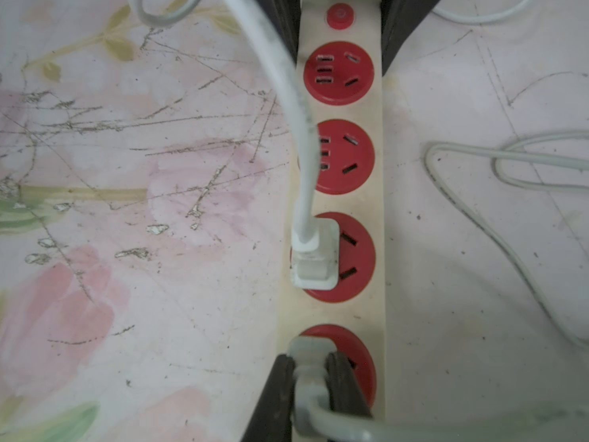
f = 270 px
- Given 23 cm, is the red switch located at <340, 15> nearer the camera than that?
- Yes
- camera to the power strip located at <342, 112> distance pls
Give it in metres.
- Approximately 0.130 m
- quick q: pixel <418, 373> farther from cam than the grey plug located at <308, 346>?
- Yes
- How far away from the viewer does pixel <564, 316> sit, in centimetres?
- Approximately 13.0 cm
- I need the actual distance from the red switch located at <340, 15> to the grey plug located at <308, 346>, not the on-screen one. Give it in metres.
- Approximately 0.155 m
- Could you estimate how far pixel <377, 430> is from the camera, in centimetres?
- Approximately 6.1 cm
